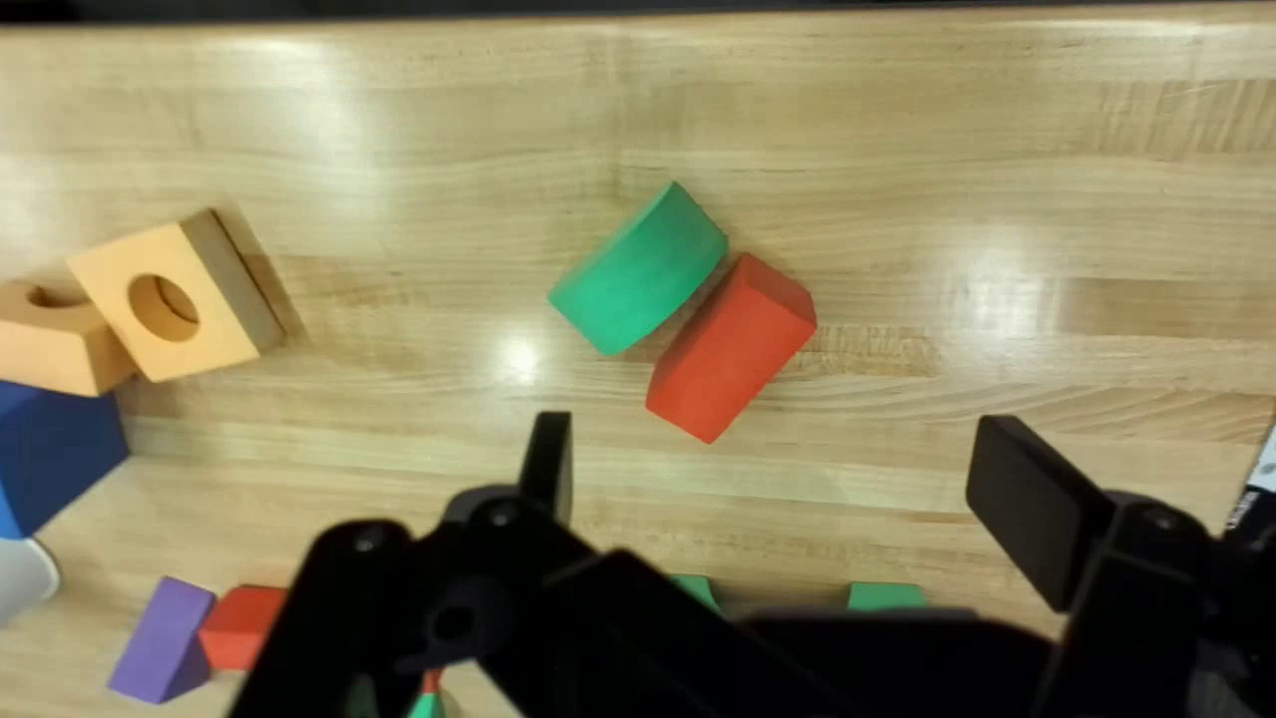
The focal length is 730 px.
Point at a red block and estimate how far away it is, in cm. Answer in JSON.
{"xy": [730, 353], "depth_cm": 31.1}
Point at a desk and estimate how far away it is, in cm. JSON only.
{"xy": [420, 129], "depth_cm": 32.2}
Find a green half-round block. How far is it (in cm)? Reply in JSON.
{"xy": [640, 271], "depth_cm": 29.8}
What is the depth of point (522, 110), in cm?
31.1
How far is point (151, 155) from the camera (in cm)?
34.4
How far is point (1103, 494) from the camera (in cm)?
12.7
